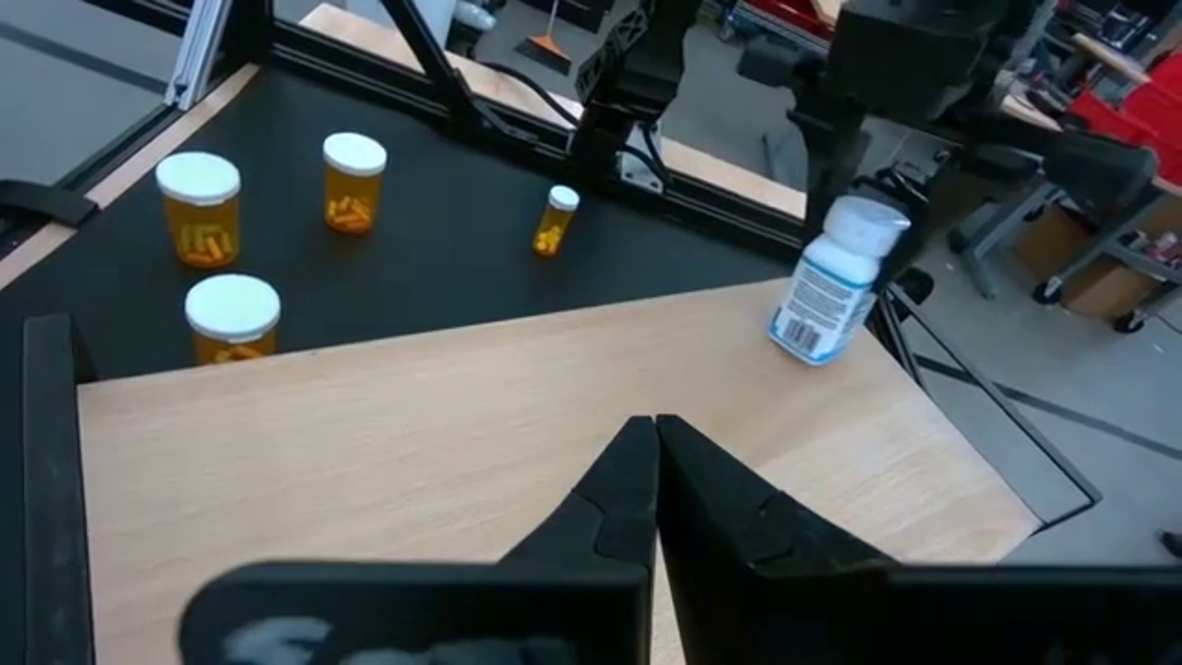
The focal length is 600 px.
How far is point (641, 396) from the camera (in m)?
0.288
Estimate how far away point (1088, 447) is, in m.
2.277
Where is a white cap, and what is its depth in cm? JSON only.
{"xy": [231, 302], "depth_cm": 33.1}
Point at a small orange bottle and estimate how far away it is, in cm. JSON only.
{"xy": [564, 196], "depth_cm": 51.7}
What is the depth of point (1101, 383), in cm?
267.5
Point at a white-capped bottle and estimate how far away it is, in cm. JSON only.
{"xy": [826, 303], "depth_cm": 31.1}
